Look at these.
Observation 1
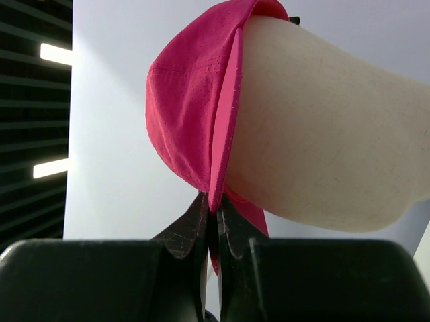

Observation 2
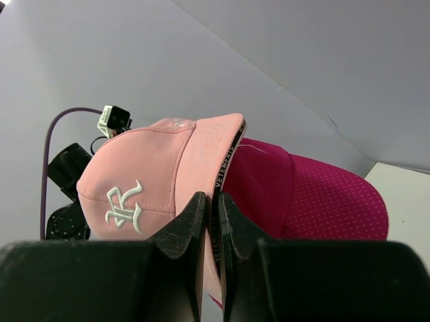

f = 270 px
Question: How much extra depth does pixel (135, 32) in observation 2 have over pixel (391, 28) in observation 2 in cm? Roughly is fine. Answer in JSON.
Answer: {"answer_cm": 32}

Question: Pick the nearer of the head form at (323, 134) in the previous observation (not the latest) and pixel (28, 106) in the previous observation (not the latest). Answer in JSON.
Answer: {"answer": "head form at (323, 134) in the previous observation (not the latest)"}

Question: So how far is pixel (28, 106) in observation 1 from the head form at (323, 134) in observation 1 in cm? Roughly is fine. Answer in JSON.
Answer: {"answer_cm": 236}

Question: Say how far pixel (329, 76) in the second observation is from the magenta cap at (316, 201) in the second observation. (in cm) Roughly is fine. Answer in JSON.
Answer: {"answer_cm": 35}

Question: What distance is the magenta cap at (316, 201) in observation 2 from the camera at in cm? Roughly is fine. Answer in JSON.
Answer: {"answer_cm": 21}

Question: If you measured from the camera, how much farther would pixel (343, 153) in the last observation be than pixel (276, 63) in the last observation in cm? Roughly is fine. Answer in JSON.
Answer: {"answer_cm": 15}

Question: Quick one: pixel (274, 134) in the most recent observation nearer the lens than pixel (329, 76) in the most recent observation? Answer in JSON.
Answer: {"answer": false}

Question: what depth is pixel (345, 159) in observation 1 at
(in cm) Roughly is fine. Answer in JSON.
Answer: {"answer_cm": 17}

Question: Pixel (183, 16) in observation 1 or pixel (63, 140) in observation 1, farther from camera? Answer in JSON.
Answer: {"answer": "pixel (63, 140) in observation 1"}

